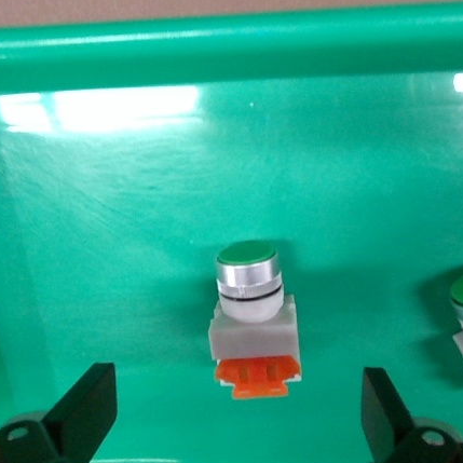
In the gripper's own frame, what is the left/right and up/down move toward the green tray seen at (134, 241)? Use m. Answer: Go 0.051 m left and 0.056 m up.
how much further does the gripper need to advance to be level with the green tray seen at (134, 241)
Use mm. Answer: 34 mm in the pointing direction.
